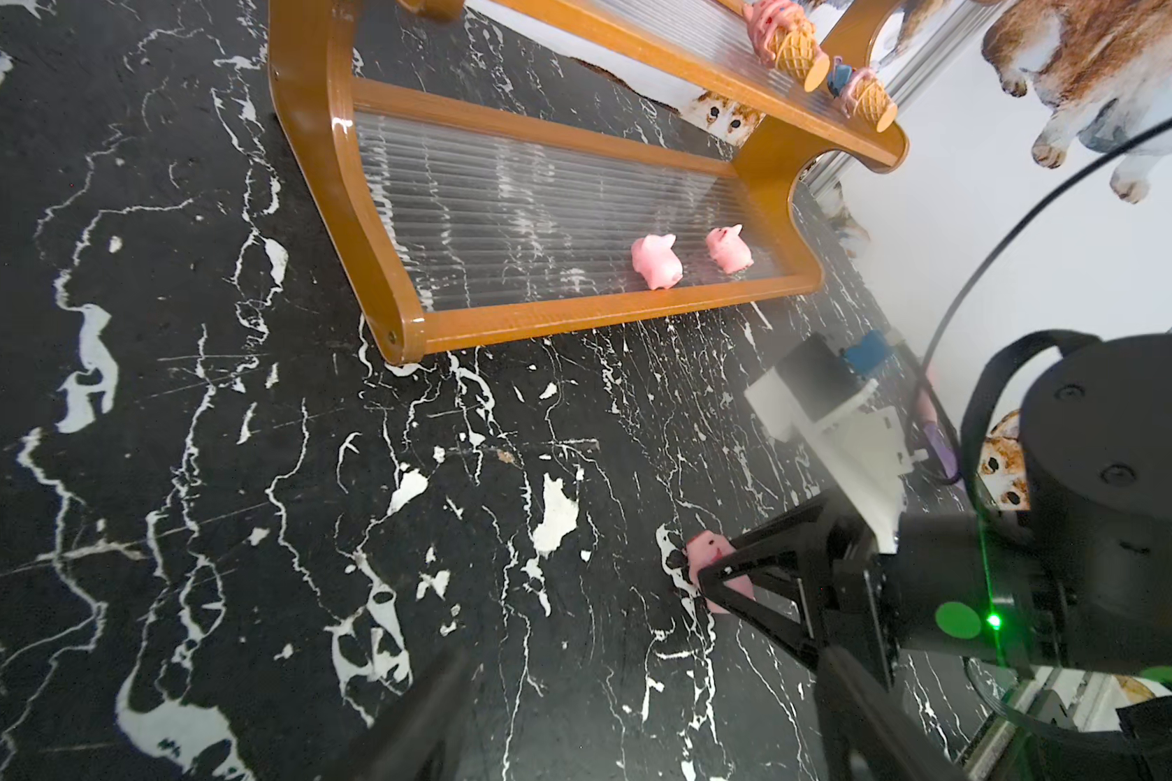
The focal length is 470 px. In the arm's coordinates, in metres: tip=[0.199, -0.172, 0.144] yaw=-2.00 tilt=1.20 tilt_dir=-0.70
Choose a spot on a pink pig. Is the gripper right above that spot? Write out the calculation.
Pink pig: pixel (657, 266)
Spot straight below the gripper: (450, 729)
Error right in the picture ≈ 0.074 m
Error up in the picture ≈ 0.279 m
Picture right, in the arm's axes = (cos(yaw), sin(yaw)) = (cos(-2.00), sin(-2.00)) = (-0.416, -0.909)
Picture up, in the arm's axes = (-sin(yaw), cos(yaw)) = (0.909, -0.416)
Move = error right * picture right + error up * picture up = 0.074 * (-0.416, -0.909) + 0.279 * (0.909, -0.416) = (0.223, -0.183) m
Goal = tip + move = (0.199, -0.172) + (0.223, -0.183) = (0.422, -0.355) m
Length of the move = sqrt(0.223^2 + (-0.183)^2) = 0.288 m
Lined up (within 0.02 m)? 0.288 >= 0.02, so no
